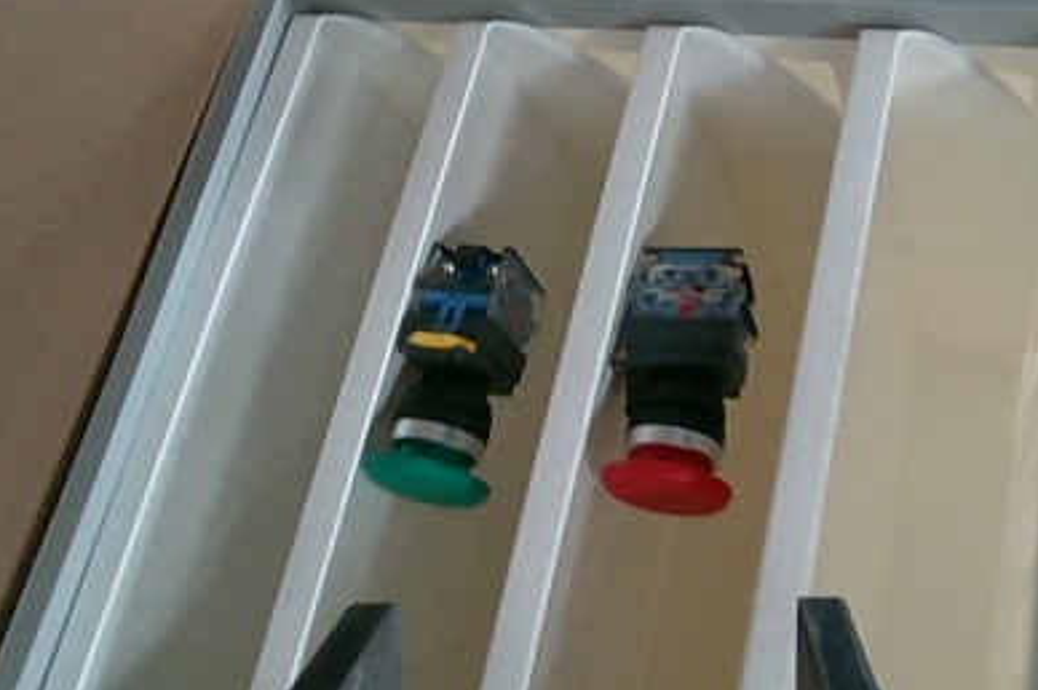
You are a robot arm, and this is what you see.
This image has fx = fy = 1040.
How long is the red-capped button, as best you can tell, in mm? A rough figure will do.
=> 34 mm
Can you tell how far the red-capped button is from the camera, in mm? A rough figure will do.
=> 287 mm
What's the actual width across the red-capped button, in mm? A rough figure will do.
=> 19 mm
